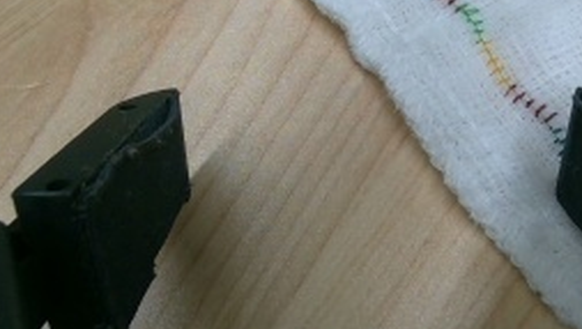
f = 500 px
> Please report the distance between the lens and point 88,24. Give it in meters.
0.122 meters
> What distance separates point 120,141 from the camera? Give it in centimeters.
7.5 centimeters
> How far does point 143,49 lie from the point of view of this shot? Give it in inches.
4.7 inches
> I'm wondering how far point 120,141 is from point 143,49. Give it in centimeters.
5.0 centimeters
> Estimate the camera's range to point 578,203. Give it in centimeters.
8.5 centimeters
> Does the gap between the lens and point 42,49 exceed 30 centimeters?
no
